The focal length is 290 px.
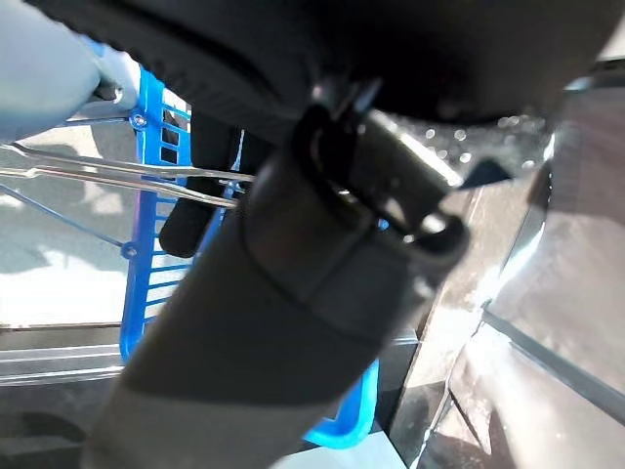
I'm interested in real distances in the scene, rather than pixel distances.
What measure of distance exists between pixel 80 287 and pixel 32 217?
0.138 metres

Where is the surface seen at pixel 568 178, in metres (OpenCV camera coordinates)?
(0.541, -0.151, 0.620)

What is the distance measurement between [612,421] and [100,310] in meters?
1.000

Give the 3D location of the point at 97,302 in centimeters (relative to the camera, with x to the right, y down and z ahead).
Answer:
(-40.1, 9.8, 54.4)

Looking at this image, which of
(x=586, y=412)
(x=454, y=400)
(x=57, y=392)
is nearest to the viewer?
(x=57, y=392)

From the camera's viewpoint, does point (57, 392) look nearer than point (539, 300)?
Yes

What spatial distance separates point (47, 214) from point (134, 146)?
0.174 meters

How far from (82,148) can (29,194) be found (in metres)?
0.107

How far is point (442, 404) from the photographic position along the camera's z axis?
84.8 cm

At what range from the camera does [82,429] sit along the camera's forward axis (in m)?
0.462

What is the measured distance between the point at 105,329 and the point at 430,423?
34.57 inches

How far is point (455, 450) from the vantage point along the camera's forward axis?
824 millimetres

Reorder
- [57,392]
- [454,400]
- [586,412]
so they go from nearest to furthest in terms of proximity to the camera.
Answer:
[57,392]
[586,412]
[454,400]

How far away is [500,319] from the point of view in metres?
0.704

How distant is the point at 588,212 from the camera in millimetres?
615

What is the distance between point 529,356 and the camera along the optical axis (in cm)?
66.1

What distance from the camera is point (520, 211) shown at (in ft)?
2.177

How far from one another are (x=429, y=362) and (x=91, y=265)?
770mm

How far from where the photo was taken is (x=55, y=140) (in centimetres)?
43.6

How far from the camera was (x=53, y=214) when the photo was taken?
0.462 meters

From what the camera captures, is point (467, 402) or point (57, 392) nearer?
point (57, 392)

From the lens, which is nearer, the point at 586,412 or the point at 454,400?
the point at 586,412

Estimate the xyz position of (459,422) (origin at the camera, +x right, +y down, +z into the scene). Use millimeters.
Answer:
(407, 486, 824)
